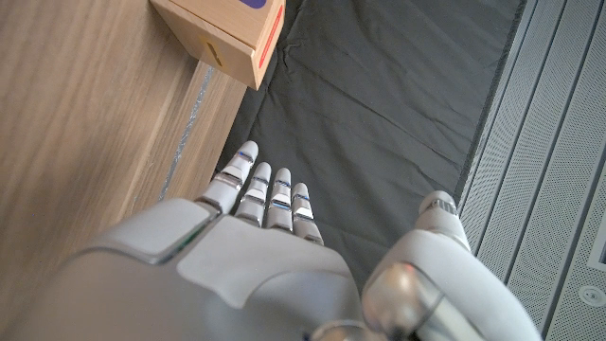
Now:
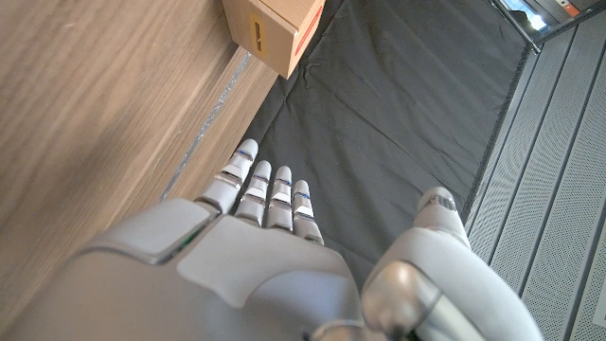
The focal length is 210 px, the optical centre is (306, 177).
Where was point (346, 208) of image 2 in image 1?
[341, 193]
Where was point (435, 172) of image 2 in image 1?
[429, 143]
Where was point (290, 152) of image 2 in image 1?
[279, 144]
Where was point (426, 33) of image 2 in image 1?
out of view
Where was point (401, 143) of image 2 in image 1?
[394, 118]
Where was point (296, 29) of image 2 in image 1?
[253, 48]
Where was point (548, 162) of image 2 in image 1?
[548, 113]
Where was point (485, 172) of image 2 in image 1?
[482, 133]
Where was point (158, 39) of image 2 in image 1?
[95, 92]
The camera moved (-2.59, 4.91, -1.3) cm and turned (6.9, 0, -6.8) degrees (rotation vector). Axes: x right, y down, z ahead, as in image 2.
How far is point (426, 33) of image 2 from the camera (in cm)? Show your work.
In image 1: out of view, so can't triangulate
Estimated depth ≈ 81.7 cm
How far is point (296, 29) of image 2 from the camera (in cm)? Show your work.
In image 1: (253, 48)
Lens distortion: small, but non-square pixels can throw off triangulation
Estimated depth ≈ 20.9 cm
